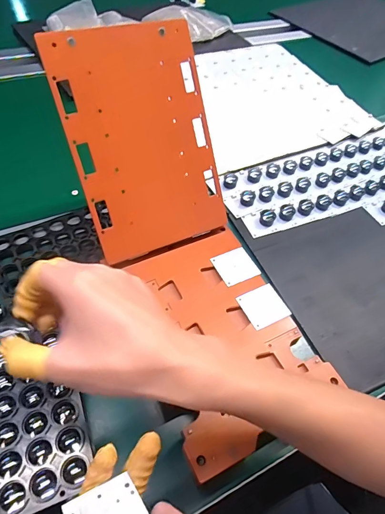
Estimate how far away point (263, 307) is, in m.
0.396
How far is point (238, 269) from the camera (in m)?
0.427
